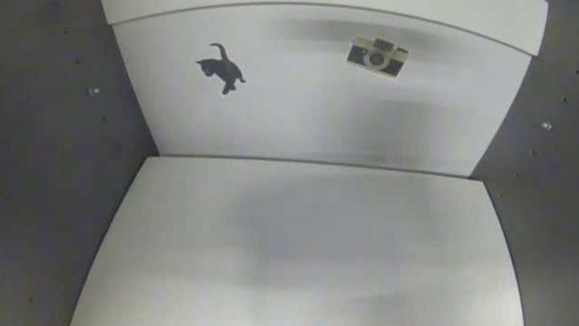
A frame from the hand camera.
**Is the surface at <178, 19> at less than 0.29 m from the camera? Answer yes or no.**
yes

**Which one's nearer, the surface at <415, 148> or the surface at <507, 246>?**
The surface at <507, 246>, it seems.

**The white cabinet back panel at <314, 110> is how far from the camera?**
0.260 m.

**Distance of the surface at <509, 161> from the lens?**
I'd estimate 0.222 m.

**Camera distance of the surface at <353, 172>?**
Somewhere near 0.269 m.

